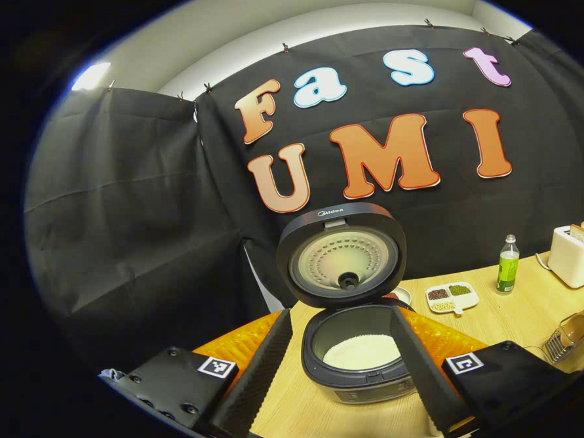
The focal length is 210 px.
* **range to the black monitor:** Not visible.
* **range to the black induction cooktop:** Not in this picture.
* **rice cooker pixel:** [361, 370]
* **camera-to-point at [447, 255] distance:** 60.2 cm.
